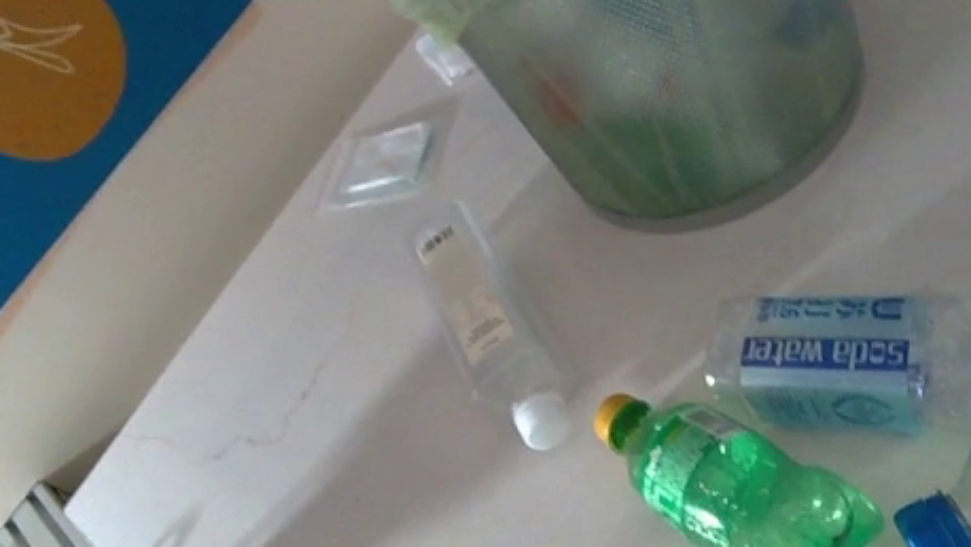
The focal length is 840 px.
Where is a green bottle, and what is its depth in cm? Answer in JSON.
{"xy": [726, 486], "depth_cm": 37.4}
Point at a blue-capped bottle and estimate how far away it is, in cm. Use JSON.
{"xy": [902, 363], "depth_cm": 36.6}
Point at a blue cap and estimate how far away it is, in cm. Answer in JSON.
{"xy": [933, 528], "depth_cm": 33.8}
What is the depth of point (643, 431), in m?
0.42
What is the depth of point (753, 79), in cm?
44.9
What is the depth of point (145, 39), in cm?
74.7
